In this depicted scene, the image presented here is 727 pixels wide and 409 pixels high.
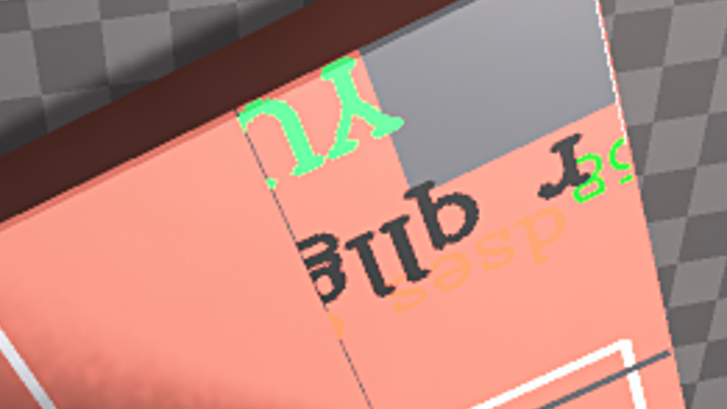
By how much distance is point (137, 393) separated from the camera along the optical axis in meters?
0.174

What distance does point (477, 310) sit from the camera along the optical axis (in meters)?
0.188

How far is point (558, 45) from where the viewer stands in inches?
6.61

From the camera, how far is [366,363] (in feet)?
0.610

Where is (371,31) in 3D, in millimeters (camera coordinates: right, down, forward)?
(1, -25, 162)

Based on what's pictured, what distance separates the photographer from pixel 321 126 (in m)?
0.162

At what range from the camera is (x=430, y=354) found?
0.189 m

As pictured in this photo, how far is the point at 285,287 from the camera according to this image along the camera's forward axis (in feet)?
0.569

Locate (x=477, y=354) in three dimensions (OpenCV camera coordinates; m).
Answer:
(0.019, 0.026, 0.193)

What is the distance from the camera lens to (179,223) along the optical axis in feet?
0.531

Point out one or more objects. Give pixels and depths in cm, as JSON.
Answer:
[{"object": "box", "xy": [210, 346], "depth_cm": 17.4}]
